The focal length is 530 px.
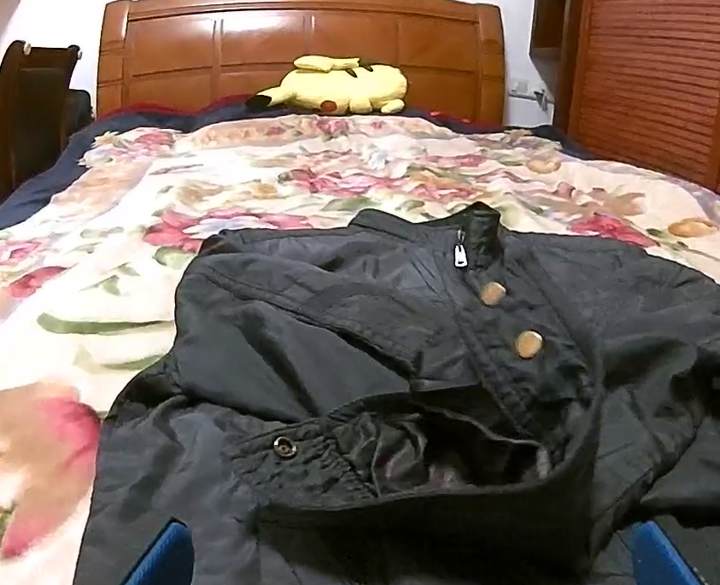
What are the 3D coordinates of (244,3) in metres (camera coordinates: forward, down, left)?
(1.537, -0.961, 0.393)

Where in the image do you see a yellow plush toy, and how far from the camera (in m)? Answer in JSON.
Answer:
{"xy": [340, 84], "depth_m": 1.486}

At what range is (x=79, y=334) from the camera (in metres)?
0.37

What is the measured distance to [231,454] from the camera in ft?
0.79

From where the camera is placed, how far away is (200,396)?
0.919ft

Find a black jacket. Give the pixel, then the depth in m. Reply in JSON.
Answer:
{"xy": [425, 418], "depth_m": 0.222}

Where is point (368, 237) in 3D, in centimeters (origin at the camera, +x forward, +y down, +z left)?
(51.5, -5.3, -0.8)

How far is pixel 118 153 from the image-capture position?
1.17 m

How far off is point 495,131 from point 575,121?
25.7 centimetres

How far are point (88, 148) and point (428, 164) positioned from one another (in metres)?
0.87

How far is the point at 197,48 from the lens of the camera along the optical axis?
1.53 meters

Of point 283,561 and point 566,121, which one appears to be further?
point 566,121

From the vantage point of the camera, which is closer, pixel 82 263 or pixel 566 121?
pixel 82 263

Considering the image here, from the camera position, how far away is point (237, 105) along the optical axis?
1447 mm

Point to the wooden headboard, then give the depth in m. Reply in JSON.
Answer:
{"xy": [297, 42], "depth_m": 1.592}

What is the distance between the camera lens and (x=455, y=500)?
0.16 meters

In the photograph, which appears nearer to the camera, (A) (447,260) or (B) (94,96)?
(A) (447,260)

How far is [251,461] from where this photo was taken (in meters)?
0.22

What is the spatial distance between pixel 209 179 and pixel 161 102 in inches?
35.41

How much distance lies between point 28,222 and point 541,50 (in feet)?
5.61
